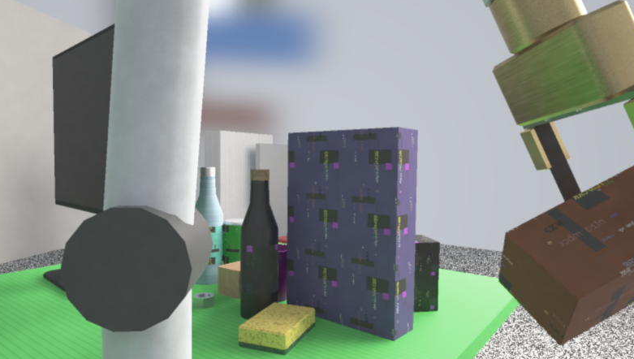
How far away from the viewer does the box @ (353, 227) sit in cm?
61.8
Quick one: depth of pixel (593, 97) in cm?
30.4
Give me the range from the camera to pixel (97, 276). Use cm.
27.0
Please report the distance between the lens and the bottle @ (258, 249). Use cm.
64.3
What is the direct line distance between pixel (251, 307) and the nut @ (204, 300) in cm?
9.8
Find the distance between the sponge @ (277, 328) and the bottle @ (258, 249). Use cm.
13.4
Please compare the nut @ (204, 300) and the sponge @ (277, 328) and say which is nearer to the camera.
sponge
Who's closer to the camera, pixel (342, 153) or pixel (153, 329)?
pixel (153, 329)
